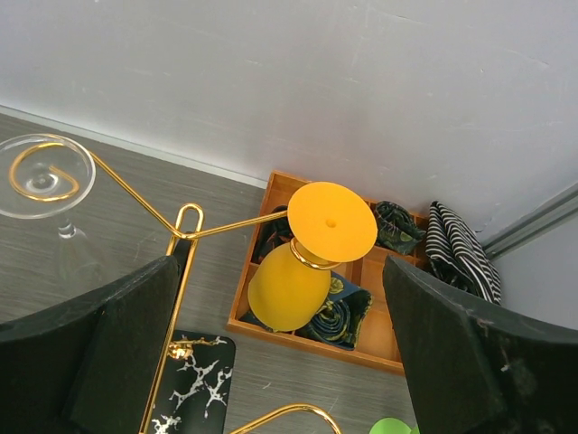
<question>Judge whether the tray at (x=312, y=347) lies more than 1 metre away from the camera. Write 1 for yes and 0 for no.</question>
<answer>0</answer>
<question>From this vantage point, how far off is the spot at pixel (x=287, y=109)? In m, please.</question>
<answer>0.502 metres</answer>
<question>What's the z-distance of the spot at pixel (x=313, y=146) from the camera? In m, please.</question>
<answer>0.550 metres</answer>
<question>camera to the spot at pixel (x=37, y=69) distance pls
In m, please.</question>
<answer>0.521 metres</answer>
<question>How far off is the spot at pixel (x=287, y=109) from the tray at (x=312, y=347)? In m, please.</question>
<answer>0.328 metres</answer>
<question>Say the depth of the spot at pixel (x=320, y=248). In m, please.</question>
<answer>0.266 metres</answer>
